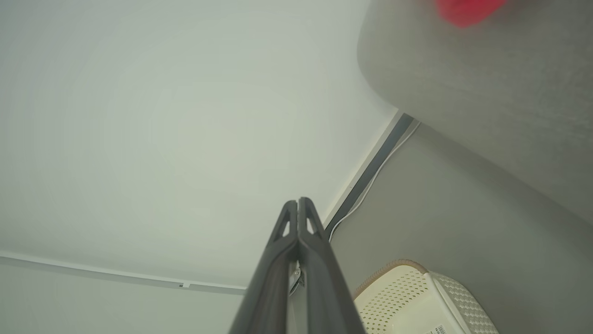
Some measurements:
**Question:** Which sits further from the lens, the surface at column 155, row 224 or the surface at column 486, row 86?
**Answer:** The surface at column 155, row 224

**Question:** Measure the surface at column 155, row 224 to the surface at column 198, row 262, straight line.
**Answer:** 238 millimetres

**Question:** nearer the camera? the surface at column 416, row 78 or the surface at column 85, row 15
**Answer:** The surface at column 416, row 78

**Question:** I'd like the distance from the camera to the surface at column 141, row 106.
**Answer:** 547 millimetres

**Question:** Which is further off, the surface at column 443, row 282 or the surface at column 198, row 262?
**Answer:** The surface at column 198, row 262

